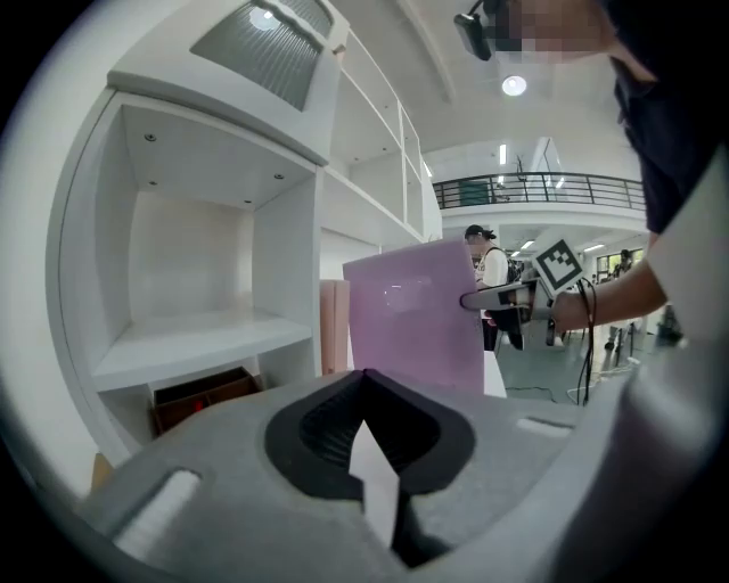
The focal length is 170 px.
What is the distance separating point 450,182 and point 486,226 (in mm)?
1554

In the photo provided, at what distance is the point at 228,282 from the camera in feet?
1.090

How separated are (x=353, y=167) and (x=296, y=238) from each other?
606 mm

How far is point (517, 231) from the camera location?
333.1 cm

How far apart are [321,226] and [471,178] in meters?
5.039

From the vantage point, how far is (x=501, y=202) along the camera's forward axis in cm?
322.1

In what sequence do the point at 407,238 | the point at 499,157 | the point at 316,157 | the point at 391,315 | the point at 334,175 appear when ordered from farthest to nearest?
the point at 499,157
the point at 407,238
the point at 391,315
the point at 334,175
the point at 316,157

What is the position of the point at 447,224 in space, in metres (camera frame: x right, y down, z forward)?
(2.143, -1.612, 4.027)

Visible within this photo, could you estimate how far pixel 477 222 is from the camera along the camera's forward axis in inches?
141.55

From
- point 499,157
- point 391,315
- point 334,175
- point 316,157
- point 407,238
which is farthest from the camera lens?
point 499,157

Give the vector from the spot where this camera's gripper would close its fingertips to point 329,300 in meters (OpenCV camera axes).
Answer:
(-0.060, -0.034, 0.153)

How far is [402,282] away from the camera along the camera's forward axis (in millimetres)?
316

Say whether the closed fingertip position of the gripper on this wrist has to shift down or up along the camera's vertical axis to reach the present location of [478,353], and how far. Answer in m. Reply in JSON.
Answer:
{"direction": "down", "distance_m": 0.064}

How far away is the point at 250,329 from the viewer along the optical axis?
0.682 ft

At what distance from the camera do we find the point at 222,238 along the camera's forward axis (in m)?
0.312

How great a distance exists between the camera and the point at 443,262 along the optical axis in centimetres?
28.4

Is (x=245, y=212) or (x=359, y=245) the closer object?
(x=245, y=212)

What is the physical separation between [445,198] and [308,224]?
16.479ft

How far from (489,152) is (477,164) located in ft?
1.716

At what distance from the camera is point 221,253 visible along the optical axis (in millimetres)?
315

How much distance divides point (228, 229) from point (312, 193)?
248 mm

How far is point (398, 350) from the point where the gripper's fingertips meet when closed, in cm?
23.9

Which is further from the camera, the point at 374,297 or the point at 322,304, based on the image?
the point at 374,297

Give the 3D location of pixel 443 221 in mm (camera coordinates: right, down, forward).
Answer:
(2076, -1717, 4072)

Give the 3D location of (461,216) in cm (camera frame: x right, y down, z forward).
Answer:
(246.1, -177.2, 379.6)

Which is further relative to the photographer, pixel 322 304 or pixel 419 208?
pixel 419 208

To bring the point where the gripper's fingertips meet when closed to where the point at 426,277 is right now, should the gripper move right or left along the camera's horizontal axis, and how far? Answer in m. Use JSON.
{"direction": "right", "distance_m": 0.105}
